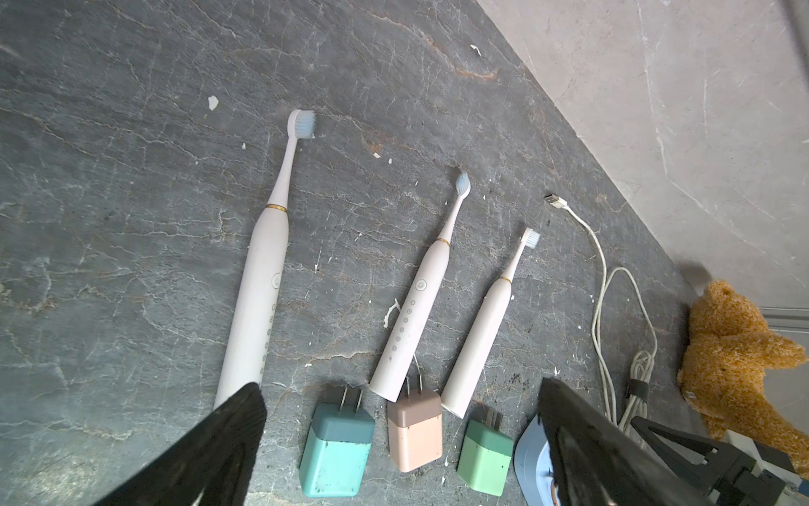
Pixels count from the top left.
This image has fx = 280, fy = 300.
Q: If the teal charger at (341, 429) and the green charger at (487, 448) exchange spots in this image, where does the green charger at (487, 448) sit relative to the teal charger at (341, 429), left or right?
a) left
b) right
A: a
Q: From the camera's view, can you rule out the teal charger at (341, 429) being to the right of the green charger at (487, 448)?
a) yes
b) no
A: a
